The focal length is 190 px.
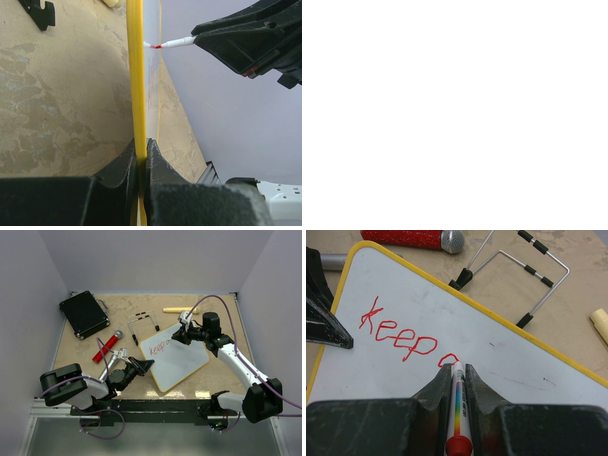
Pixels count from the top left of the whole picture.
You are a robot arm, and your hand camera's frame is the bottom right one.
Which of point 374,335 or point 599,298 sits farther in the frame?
point 599,298

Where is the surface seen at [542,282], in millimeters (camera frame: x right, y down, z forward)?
(177, -136, 398)

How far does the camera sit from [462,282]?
1.240 ft

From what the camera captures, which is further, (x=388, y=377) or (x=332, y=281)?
(x=332, y=281)

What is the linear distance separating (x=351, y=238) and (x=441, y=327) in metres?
0.417

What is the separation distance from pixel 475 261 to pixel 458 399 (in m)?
0.384

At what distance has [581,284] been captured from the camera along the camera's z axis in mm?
397

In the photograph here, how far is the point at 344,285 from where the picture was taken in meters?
0.198

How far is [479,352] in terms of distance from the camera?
0.621 feet

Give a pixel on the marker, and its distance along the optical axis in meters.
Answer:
(458, 399), 0.104 meters

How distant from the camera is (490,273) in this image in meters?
0.406

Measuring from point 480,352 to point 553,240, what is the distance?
0.410 m

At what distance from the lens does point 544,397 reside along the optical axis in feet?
0.606

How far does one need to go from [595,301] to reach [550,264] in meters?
0.126

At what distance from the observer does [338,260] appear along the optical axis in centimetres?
37.9

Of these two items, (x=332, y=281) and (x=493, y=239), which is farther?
(x=493, y=239)

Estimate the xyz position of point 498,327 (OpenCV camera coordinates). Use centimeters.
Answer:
(3.7, -1.8, 18.2)

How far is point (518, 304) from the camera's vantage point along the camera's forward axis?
38.3 cm
